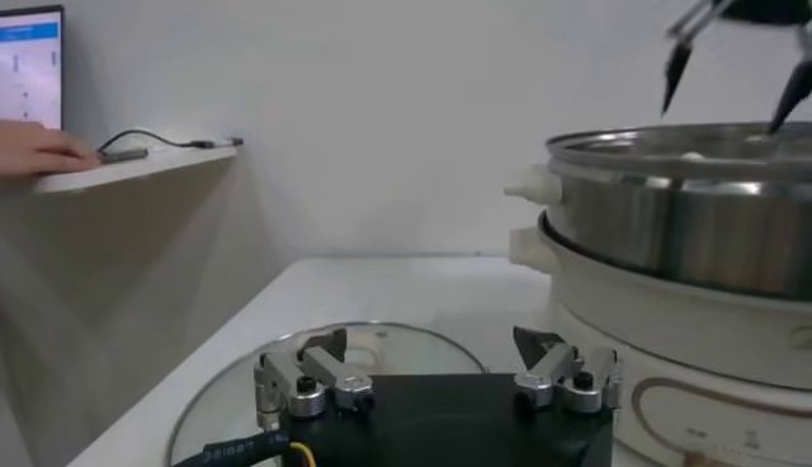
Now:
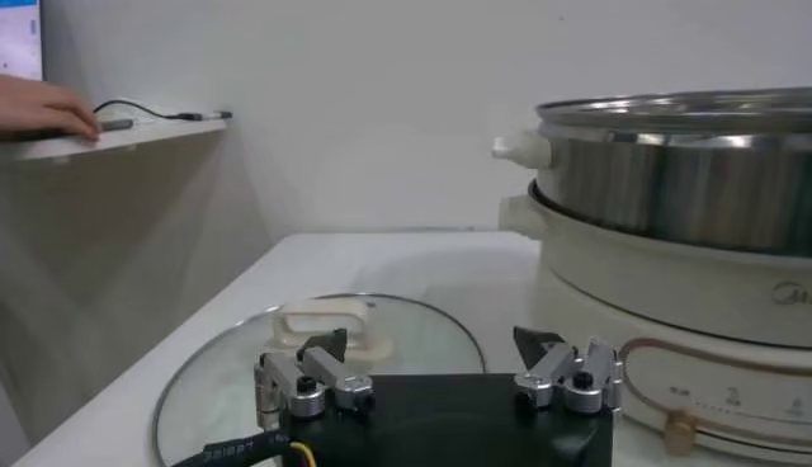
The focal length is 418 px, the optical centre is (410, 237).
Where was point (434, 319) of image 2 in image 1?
[444, 348]
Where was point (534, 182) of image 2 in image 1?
[544, 215]
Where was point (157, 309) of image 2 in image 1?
[167, 331]
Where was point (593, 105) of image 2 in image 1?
[600, 136]
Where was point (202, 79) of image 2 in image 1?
[214, 107]
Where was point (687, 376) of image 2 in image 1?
[702, 417]
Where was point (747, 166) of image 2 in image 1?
[757, 213]
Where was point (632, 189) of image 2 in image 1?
[643, 230]
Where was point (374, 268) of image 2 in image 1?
[384, 294]
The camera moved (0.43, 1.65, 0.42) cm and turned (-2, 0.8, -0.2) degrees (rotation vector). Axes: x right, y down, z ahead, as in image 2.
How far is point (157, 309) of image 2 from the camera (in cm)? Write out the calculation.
In image 1: (167, 331)
Lens distortion: small
Corrected for the turn = (167, 331) rotated by (2, -0.8, 0.2) degrees = (161, 316)
Shift in y = 316 - 309 = 7 px, too small to triangulate
Estimated depth: about 86.4 cm
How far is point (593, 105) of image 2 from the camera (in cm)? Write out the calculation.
In image 1: (600, 136)
Lens distortion: small
Corrected for the turn = (600, 136) rotated by (2, -0.8, 0.2) degrees = (595, 122)
Shift in y = 122 - 105 = 17 px
Pixels from centre = 122 - 237 = -115 px
Depth = (focal length * move down - pixels from centre * move ahead) / shift = (418 * 1.65 - (-115) * 0.42) / 17 = (689.7 - (-48.3)) / 17 = 738 / 17 = 43.4 cm
